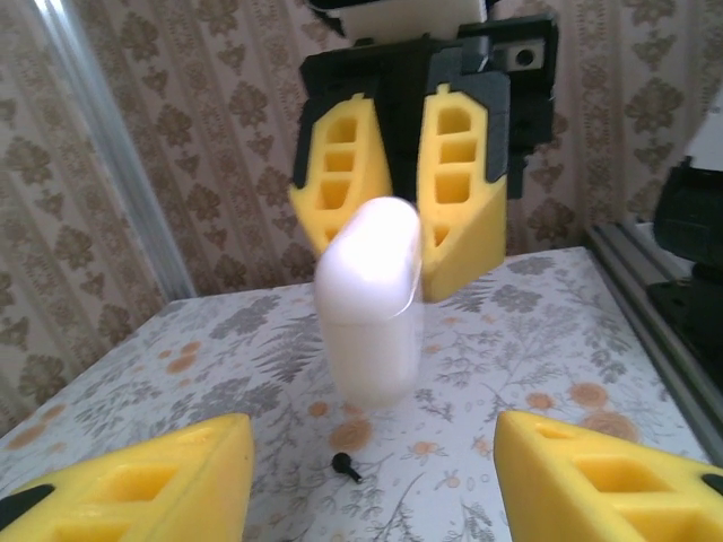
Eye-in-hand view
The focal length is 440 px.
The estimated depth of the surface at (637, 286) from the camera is 19.1 inches.
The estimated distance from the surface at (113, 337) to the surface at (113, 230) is 7.1 inches.
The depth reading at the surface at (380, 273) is 3.6 inches.
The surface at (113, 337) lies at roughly 28.1 inches from the camera.
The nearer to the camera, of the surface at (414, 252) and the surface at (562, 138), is the surface at (414, 252).
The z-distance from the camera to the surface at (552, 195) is 25.8 inches.
